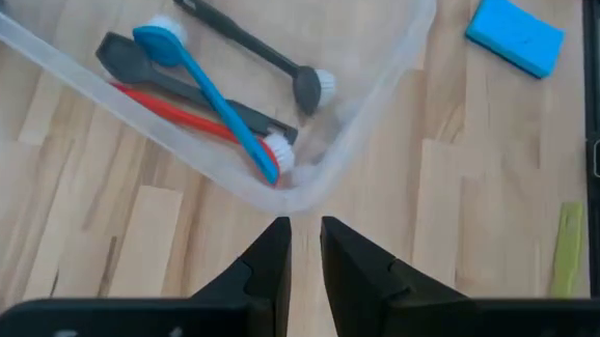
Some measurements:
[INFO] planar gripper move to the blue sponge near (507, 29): 0.252 m right, 0.084 m up
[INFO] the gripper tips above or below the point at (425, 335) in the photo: above
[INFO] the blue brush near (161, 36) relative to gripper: 0.118 m left, 0.071 m up, 0.236 m forward
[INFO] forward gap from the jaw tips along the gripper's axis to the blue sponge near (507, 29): 0.321 m
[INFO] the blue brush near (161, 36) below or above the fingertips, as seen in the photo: above
